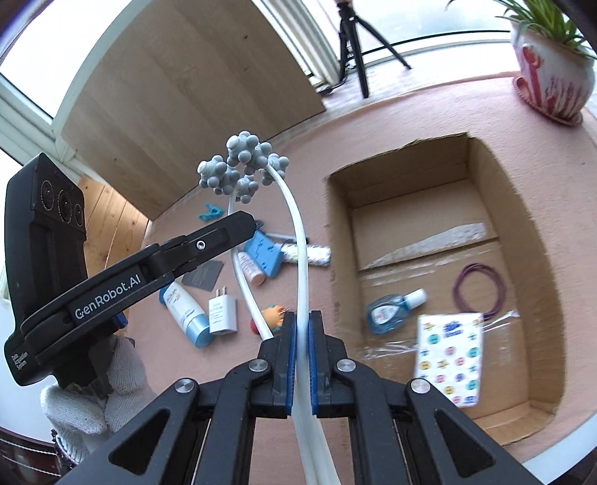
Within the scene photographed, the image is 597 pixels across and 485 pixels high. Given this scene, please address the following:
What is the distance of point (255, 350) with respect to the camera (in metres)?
0.263

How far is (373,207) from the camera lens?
0.854 ft

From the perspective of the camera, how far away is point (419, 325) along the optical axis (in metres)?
0.160

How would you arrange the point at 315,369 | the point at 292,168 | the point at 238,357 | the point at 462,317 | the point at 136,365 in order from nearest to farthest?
the point at 315,369, the point at 136,365, the point at 462,317, the point at 238,357, the point at 292,168

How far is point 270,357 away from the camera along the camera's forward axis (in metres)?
0.084

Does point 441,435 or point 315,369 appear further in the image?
point 315,369

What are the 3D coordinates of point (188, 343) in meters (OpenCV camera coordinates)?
(-0.175, 0.156, 0.324)

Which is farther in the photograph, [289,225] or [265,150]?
[289,225]

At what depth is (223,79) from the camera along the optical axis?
0.350m

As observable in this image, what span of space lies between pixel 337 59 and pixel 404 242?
0.452m

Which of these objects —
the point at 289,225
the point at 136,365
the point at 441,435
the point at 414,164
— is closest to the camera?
the point at 441,435

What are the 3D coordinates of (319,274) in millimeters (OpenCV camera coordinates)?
(24, 36, 266)

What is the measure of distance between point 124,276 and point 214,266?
0.295 meters

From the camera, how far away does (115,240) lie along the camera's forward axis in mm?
518

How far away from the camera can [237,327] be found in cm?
29.0

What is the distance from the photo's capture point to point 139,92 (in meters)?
0.331

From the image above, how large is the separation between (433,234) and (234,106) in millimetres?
405

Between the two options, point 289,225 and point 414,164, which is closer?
point 414,164

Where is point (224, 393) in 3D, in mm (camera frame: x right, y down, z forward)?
(-23, 45, 60)

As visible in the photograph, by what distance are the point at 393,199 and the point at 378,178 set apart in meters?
0.034

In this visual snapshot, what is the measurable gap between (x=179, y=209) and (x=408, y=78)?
58.4cm

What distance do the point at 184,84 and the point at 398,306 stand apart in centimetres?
49.4

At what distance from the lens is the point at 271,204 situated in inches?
14.04
